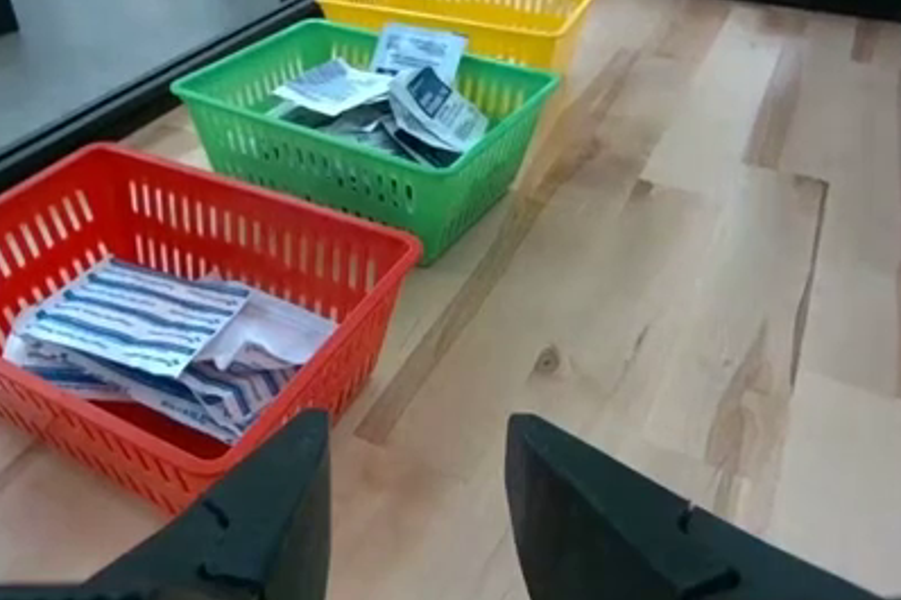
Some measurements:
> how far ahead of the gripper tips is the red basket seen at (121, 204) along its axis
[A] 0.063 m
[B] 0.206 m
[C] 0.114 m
[B]
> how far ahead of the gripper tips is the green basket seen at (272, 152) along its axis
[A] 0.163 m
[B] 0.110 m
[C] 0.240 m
[C]
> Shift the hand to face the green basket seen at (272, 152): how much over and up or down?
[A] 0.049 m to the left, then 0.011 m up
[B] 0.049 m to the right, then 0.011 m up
[A]
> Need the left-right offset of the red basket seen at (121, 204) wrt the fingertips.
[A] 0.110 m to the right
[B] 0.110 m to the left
[B]
